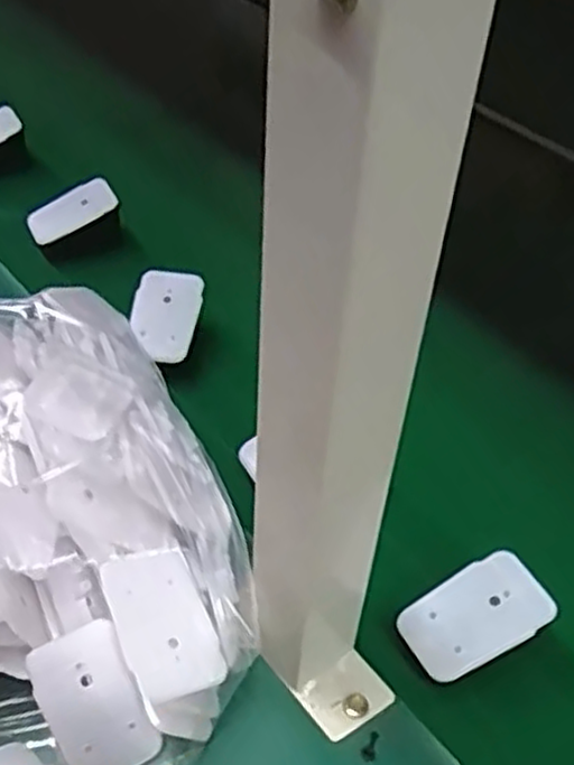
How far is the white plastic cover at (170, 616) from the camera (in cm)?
36.7
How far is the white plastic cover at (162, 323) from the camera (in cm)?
54.4
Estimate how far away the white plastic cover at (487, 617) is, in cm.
39.7
